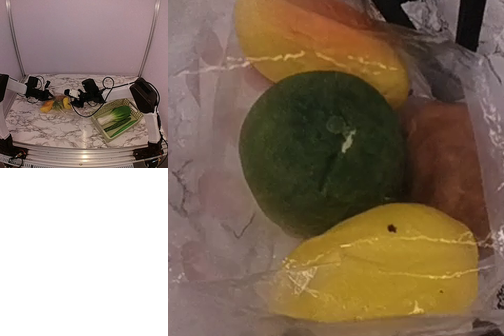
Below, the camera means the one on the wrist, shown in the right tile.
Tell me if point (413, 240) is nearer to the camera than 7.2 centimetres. No
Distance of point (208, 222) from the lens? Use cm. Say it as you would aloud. Seventeen centimetres
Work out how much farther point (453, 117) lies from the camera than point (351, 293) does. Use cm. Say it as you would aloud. Six centimetres
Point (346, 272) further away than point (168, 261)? No
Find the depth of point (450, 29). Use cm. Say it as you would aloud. Twenty-eight centimetres
